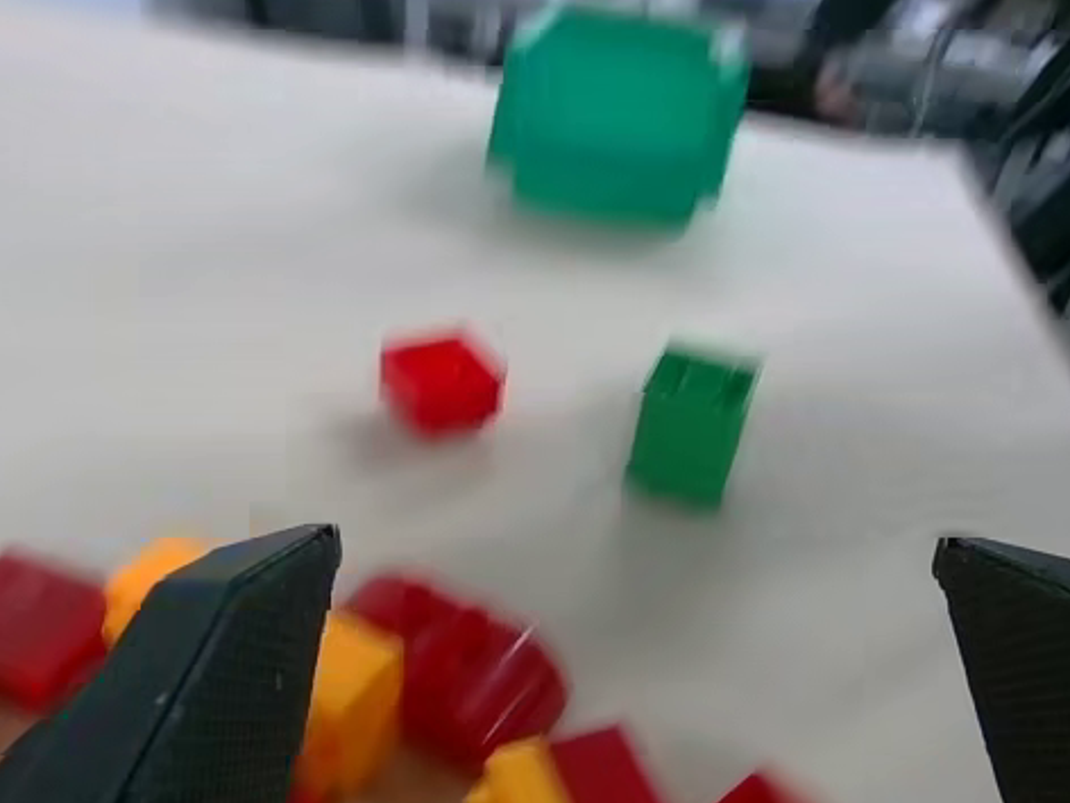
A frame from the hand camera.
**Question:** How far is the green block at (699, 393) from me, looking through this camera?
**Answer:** Looks like 27.8 cm.

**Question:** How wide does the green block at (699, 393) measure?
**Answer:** Maybe 3.1 cm.

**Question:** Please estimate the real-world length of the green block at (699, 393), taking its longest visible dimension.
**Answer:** I'd put the green block at (699, 393) at 4.8 cm.

